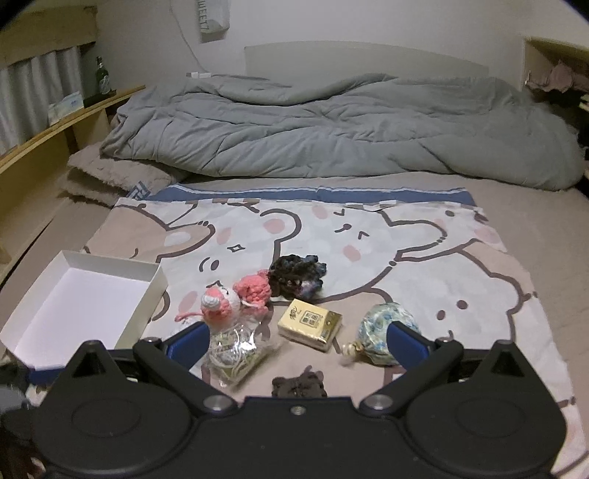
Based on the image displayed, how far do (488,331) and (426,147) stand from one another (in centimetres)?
57.8

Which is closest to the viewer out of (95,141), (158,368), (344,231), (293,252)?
(158,368)

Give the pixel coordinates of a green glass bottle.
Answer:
(102, 79)

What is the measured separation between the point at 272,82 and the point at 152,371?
1.236 m

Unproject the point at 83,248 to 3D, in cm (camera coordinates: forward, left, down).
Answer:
(50.9, 52.2, -1.8)

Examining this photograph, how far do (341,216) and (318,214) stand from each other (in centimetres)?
4.7

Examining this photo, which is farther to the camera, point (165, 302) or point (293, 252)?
point (293, 252)

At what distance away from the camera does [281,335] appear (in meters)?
0.369

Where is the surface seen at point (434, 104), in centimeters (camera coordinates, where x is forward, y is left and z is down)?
(81.2, -49.2, -55.8)

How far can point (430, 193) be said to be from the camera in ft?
2.067

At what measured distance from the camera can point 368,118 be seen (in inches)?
30.65

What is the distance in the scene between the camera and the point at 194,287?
17.61 inches

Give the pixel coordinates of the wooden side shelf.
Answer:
(44, 144)

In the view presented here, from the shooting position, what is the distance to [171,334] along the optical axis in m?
0.345

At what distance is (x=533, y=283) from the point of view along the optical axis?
38.3 cm

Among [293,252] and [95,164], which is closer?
[293,252]

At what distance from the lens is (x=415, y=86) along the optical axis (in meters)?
0.837

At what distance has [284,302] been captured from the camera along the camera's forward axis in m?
0.416

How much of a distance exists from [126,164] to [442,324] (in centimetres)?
90.3
